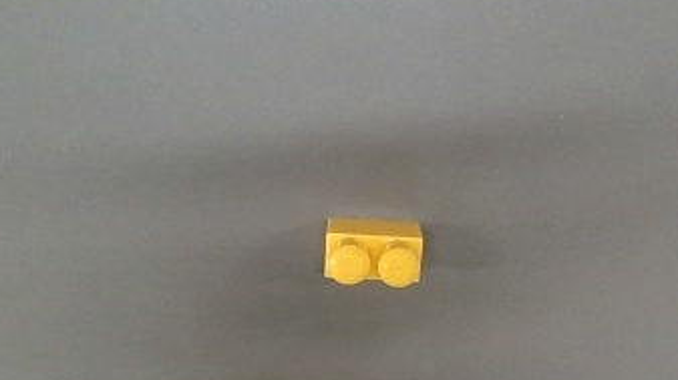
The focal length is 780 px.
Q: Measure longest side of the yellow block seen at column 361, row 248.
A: 6.0 cm
